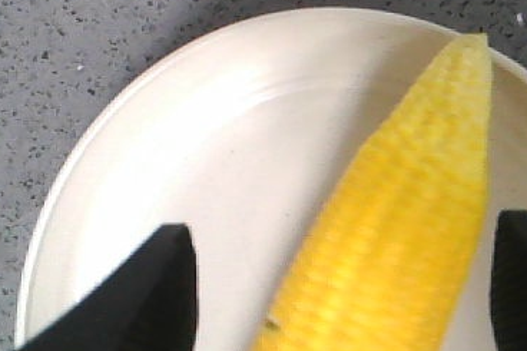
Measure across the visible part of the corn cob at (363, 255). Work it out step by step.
Actual size ≈ 3.9 cm
Endpoints: (309, 232), (458, 296)
Size in pixels = √((458 - 309)² + (296 - 232)²) = 162 px
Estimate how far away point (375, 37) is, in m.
0.20
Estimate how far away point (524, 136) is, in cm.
19.6
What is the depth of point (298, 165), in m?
0.22
